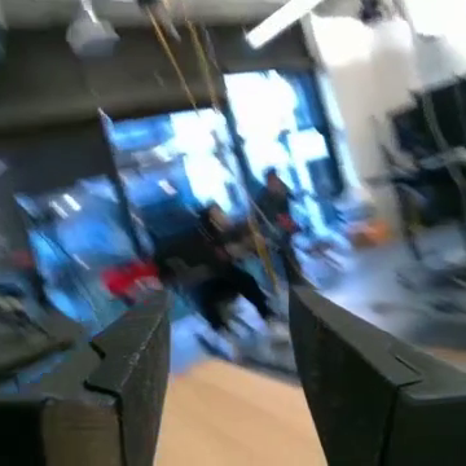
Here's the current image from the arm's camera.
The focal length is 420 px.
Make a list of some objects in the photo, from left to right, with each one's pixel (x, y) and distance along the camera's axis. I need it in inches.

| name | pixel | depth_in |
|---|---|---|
| red object | [121, 280] | 118.1 |
| wooden desk | [218, 413] | 19.0 |

